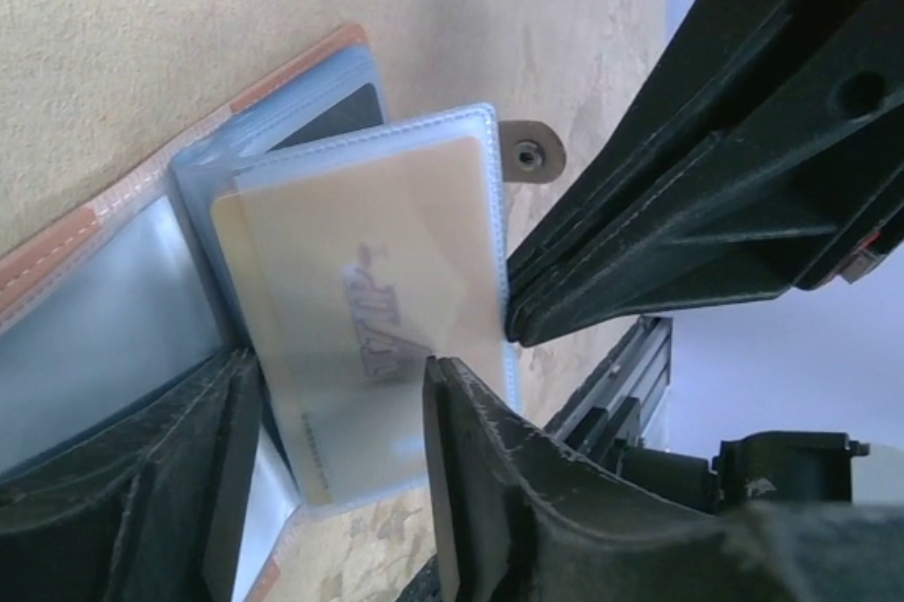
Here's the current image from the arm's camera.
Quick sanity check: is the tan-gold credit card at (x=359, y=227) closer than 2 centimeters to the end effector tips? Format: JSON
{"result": false}
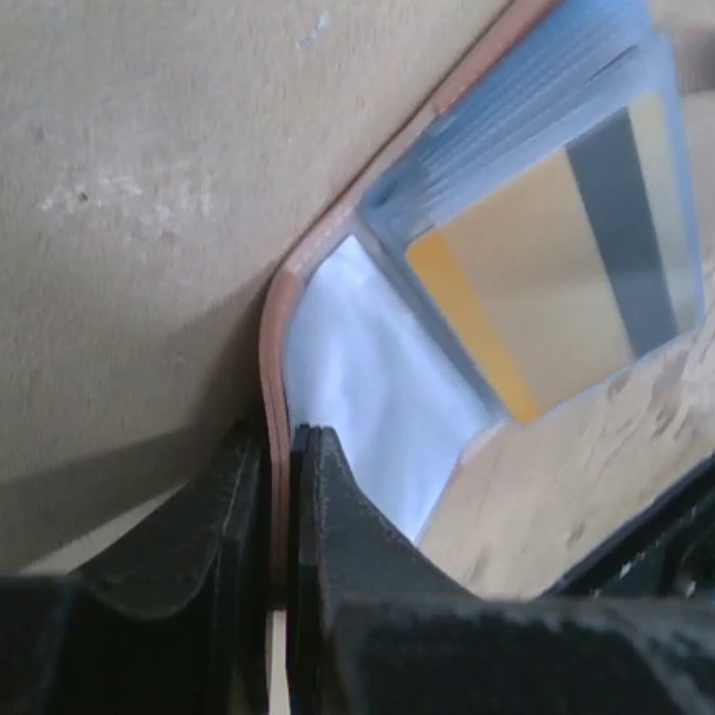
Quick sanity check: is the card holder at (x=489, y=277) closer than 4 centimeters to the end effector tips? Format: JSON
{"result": false}
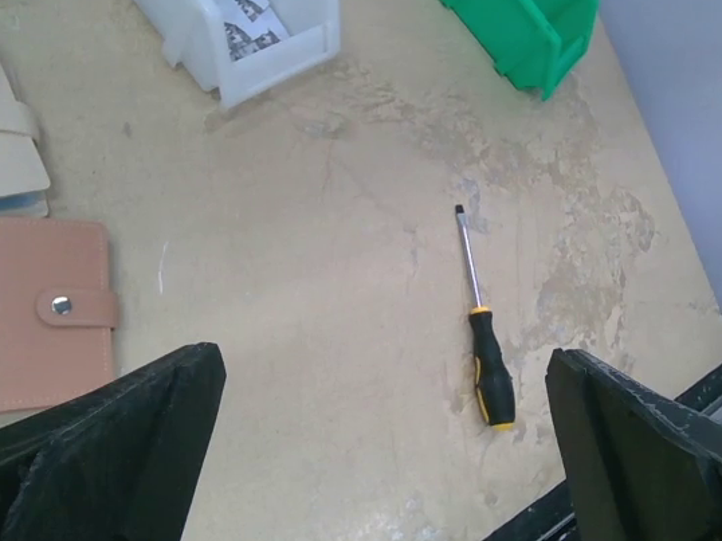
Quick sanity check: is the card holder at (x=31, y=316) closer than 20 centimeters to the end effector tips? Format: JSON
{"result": false}
